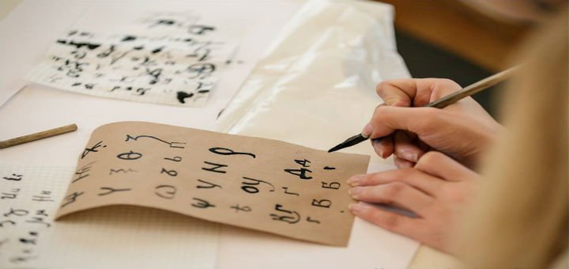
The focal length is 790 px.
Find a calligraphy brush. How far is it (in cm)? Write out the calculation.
Pixel: (443, 101)
Endpoints: (328, 150), (518, 66)
Apparent size = sqrt((518 - 328)**2 + (150 - 66)**2) = 208 px
Real size ~ 15.6 cm
Distance = focal length * real size / apparent size = 790 * 15.6 / 208 = 59.2 cm
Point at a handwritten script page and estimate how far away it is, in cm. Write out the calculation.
Pixel: (217, 179)
Endpoints: (80, 162), (352, 200)
Apparent size = sqrt((352 - 80)**2 + (200 - 162)**2) = 275 px
Real size ~ 20.4 cm
Distance = focal length * real size / apparent size = 790 * 20.4 / 275 = 58.6 cm
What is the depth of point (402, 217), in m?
0.572
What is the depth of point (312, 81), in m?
0.712
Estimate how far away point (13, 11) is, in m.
0.785
